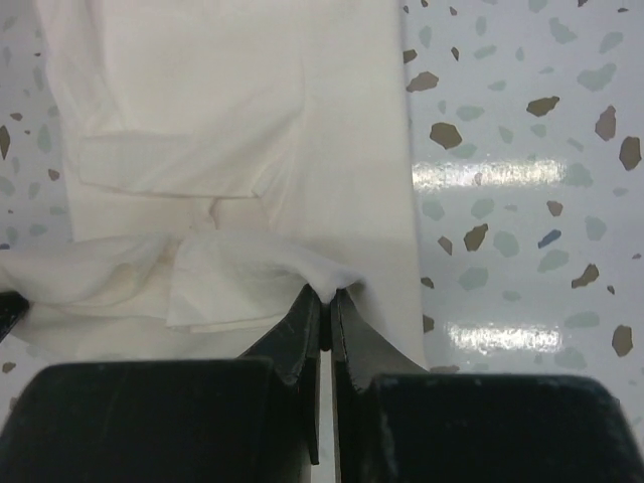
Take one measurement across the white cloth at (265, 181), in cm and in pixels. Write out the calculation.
Real size ~ 26.0 cm
Edge pixels: (67, 181), (411, 181)
Apparent size = 411 - 67 = 344 px
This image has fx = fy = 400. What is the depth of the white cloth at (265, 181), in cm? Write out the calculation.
Distance from the camera = focal length * real size / apparent size = 400 * 26.0 / 344 = 30.2 cm
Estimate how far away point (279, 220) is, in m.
0.28
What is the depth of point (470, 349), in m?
0.27
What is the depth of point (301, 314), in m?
0.11
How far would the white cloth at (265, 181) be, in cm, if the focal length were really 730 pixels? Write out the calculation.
Distance from the camera = focal length * real size / apparent size = 730 * 26.0 / 344 = 55.2 cm
